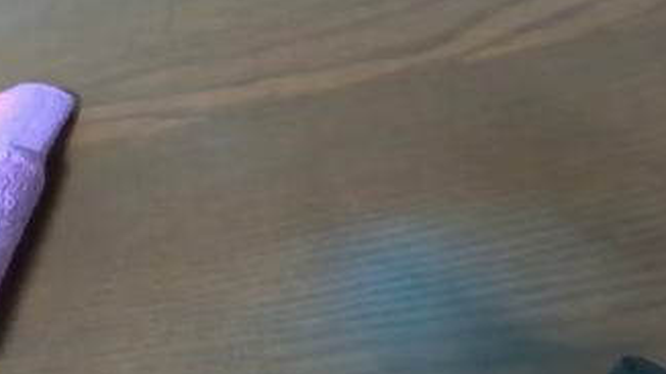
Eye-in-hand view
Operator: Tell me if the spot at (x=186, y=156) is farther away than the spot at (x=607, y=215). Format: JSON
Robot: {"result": true}
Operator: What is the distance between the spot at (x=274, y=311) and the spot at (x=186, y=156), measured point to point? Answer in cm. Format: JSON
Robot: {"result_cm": 10.8}
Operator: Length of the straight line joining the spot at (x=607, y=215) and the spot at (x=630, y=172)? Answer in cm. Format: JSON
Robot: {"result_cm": 2.5}
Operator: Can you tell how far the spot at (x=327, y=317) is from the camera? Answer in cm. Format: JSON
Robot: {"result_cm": 27.8}
